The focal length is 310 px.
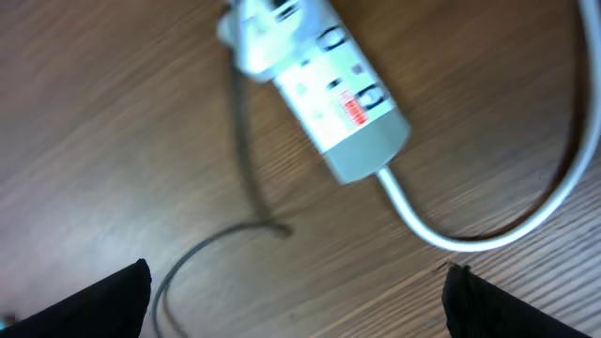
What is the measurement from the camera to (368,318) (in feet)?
0.83

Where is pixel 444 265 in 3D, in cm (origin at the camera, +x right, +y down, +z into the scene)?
(12.0, 7.9, 24.7)

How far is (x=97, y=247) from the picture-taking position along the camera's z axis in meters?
0.28

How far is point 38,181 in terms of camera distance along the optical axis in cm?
28.7

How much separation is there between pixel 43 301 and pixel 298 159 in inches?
10.92

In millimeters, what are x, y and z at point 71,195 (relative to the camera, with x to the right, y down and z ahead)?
(-212, 26, 283)

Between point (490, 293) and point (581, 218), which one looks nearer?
point (490, 293)

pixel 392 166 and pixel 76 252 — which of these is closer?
pixel 392 166

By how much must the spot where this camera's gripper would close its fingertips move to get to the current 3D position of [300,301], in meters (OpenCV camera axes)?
(0.002, 0.080, 0.165)

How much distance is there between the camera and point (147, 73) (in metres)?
0.28

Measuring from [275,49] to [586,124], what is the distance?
0.25m

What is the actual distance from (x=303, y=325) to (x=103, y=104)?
26.8cm

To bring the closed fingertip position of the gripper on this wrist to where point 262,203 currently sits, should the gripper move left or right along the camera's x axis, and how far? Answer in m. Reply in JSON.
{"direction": "left", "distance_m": 0.030}

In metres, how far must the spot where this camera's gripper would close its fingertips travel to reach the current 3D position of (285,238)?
0.17

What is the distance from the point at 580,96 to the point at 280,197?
0.25m

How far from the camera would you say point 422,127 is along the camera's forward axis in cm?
24.9

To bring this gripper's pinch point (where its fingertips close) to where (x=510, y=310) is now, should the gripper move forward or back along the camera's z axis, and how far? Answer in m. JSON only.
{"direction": "back", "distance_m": 0.028}

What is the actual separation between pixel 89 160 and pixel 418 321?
0.32 meters

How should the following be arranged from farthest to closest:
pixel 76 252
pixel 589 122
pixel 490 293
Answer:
pixel 76 252 → pixel 589 122 → pixel 490 293

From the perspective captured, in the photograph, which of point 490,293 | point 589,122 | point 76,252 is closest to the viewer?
point 490,293

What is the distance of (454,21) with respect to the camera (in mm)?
247

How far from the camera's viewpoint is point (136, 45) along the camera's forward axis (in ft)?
0.91

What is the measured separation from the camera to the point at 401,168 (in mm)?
251

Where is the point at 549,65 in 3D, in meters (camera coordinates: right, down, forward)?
(0.200, -0.082, 0.239)

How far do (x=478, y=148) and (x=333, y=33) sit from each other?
0.486 feet

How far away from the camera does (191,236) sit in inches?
10.65

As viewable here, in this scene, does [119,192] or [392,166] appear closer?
[392,166]
